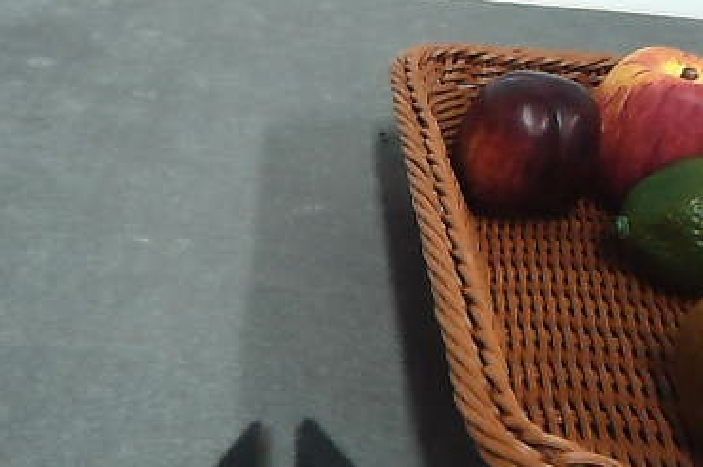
Input: If this photo were rotated 90 degrees clockwise, would the brown wicker basket at (555, 335) end up nearer the top or bottom?
Output: bottom
Input: Which way must the camera pan, left or right, for the brown wicker basket at (555, 335) to leave the frame without ever passing the middle?
Output: left
